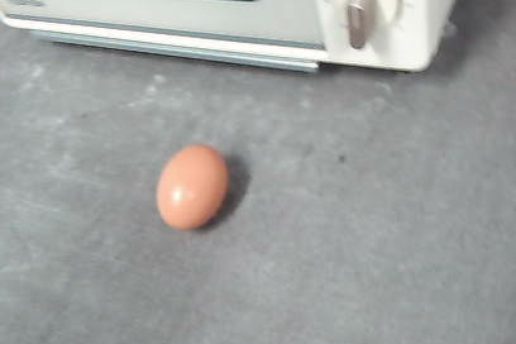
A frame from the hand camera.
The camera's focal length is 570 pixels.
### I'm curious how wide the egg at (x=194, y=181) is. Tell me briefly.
Somewhere near 43 millimeters.

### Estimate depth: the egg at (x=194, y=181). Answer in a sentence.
The depth is 353 millimeters.

